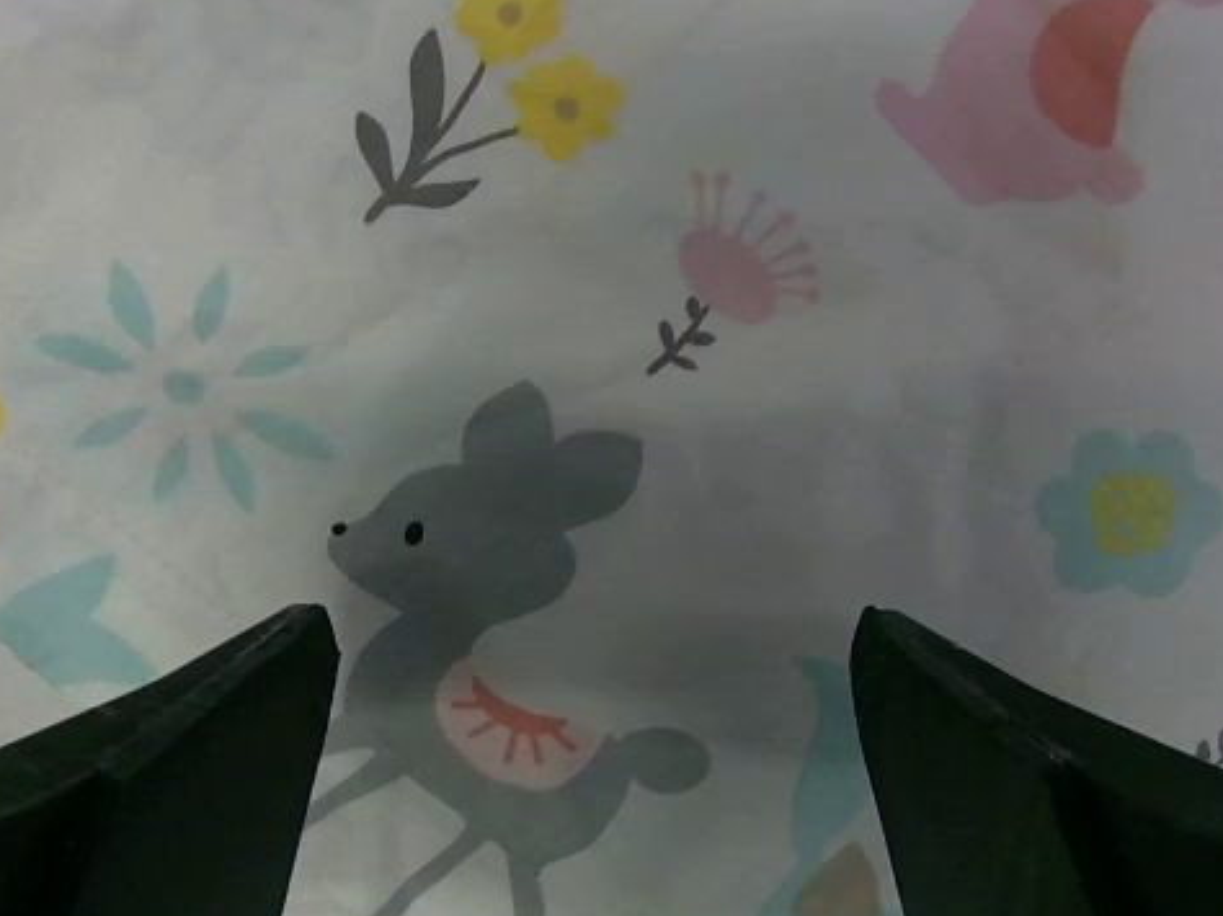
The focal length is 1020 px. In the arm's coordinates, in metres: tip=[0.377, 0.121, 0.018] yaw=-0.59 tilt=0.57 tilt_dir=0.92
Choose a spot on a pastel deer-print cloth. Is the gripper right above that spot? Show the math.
Pastel deer-print cloth: pixel (615, 277)
Spot straight below the gripper: (586, 602)
Offset right in the image ≈ 0.005 m
Offset up in the image ≈ 0.049 m
Image right, in the arm's axes = (cos(yaw), sin(yaw)) = (cos(-0.59), sin(-0.59)) = (0.831, -0.556)
Image up, in the arm's axes = (-sin(yaw), cos(yaw)) = (0.556, 0.831)
Move = offset right * image right + offset up * image up = 0.005 * (0.831, -0.556) + 0.049 * (0.556, 0.831) = (0.031, 0.038) m
New position = tip + move = (0.377, 0.121) + (0.031, 0.038) = (0.408, 0.159) m
Distance to move = sqrt(0.031^2 + 0.038^2) = 0.049 m
Lined up (within 0.02 m)? 0.049 >= 0.02, so no
